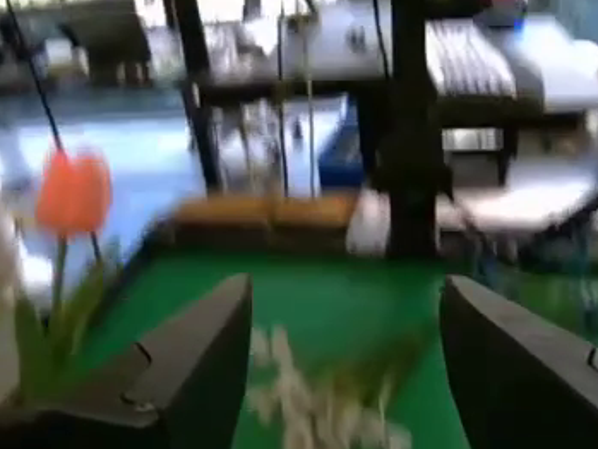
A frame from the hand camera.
Prompt: Tell me the depth offset from the surface at (597, 329) to the surface at (514, 271). Reply in plain English.
Response: Roughly 8.9 centimeters.

Prompt: I want to know how far the surface at (239, 105) is from the camera. Reply in plain English.
Response: It's roughly 102.3 centimeters from the lens.

Prompt: Estimate the distance from the camera to the surface at (533, 443). Reply in plain English.
Response: I'd estimate 7.2 centimeters.

